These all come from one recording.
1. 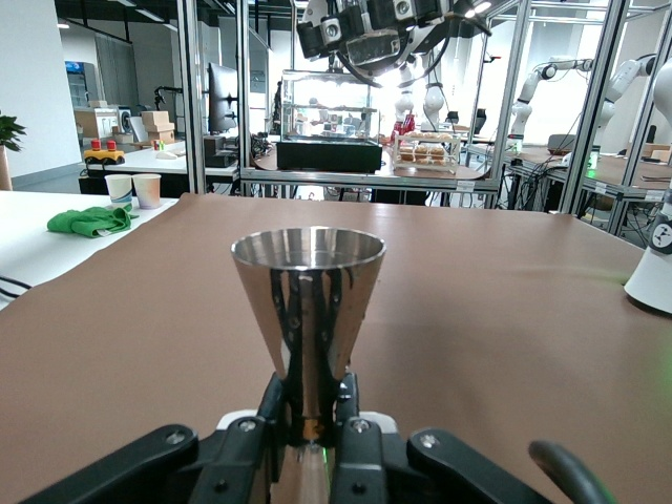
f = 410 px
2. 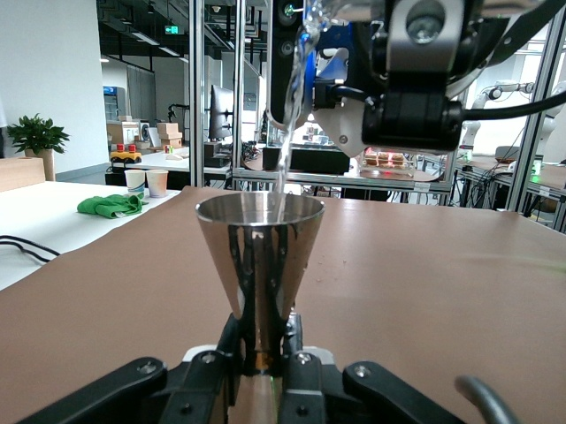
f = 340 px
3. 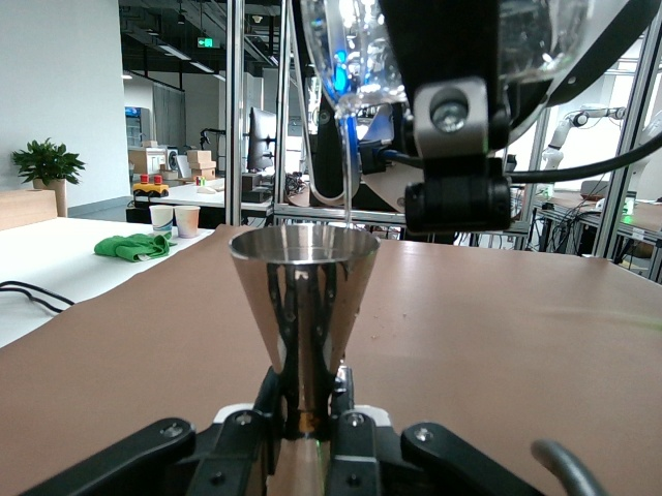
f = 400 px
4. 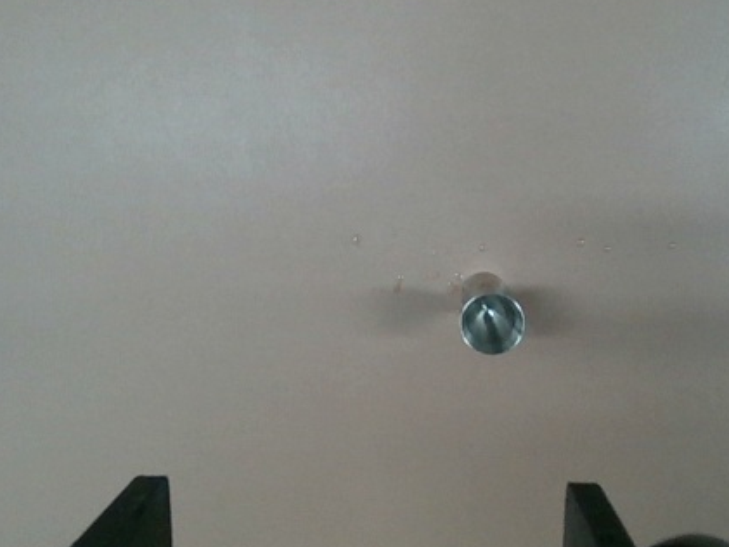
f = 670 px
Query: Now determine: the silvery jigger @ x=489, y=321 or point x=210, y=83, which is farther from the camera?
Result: Point x=210, y=83
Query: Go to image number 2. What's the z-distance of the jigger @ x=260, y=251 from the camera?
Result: Approx. 0.112m
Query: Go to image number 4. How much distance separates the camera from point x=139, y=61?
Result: Approx. 0.608m
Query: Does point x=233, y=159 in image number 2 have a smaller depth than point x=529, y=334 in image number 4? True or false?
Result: False
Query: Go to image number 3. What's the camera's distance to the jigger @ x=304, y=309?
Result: Approx. 0.113m
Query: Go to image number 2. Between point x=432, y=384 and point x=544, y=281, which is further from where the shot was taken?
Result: Point x=544, y=281
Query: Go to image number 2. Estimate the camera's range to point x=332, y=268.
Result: Approx. 0.662m
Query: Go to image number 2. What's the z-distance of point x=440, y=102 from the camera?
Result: Approx. 0.159m
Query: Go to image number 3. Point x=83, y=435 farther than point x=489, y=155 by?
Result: Approx. 0.210m
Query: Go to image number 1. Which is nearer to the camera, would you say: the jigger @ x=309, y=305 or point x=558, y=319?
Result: The jigger @ x=309, y=305
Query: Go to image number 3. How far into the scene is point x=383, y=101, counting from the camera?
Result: Approx. 0.172m
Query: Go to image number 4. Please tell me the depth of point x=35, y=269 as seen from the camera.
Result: Approx. 0.653m
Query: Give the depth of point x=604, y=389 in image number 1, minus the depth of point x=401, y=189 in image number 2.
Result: -1.395m
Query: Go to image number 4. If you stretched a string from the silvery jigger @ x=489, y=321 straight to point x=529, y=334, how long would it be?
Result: Approx. 0.123m
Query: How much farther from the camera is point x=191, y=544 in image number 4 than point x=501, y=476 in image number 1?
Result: 0.588m
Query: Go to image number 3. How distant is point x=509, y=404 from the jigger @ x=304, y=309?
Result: Approx. 0.437m
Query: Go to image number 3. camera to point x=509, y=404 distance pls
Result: Approx. 0.460m
